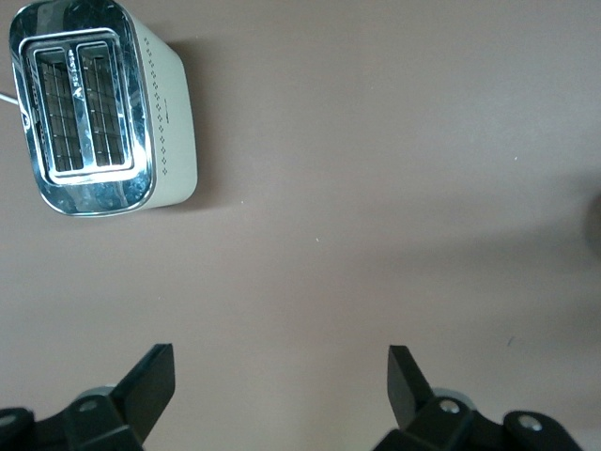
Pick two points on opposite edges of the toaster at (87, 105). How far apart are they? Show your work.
Physical size ≈ 21.2 cm
Endpoints: (22, 117), (187, 88)
Size in pixels = √((187 − 22)² + (117 − 88)²) = 168 px
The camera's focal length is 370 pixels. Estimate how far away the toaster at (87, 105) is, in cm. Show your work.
Depth = focal length × physical size / size in pixels = 370 × 21.2 / 168 = 46.7 cm
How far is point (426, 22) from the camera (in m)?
0.554
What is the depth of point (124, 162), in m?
0.433
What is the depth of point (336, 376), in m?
0.642
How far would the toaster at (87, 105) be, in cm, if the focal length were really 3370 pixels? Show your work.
Depth = focal length × physical size / size in pixels = 3370 × 21.2 / 168 = 425.3 cm
